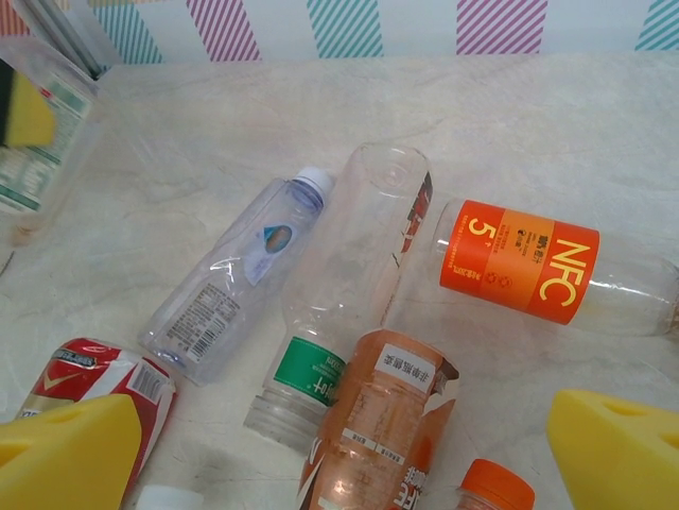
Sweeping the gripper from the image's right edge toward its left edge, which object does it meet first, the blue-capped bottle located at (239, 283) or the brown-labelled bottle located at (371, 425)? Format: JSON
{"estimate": "the brown-labelled bottle"}
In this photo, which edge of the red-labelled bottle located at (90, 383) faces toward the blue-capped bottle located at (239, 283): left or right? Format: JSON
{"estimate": "right"}
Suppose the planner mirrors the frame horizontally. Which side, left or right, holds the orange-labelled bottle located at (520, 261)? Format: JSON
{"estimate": "left"}
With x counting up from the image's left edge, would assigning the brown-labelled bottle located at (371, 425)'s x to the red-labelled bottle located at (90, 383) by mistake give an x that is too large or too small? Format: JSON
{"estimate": "too large"}
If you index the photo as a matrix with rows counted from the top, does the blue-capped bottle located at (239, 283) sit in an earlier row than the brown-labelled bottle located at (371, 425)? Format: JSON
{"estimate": "yes"}
